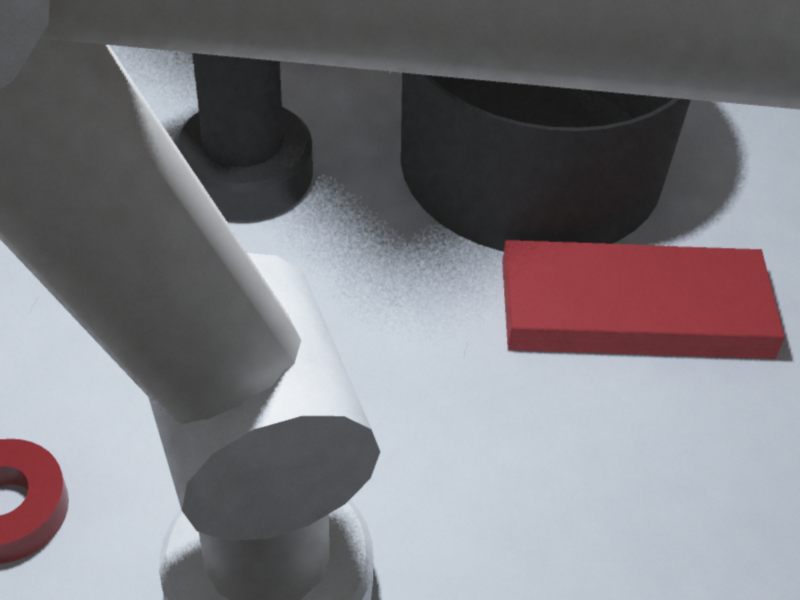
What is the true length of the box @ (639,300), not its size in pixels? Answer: 17.4 cm.
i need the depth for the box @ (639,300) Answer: 76.4 cm.
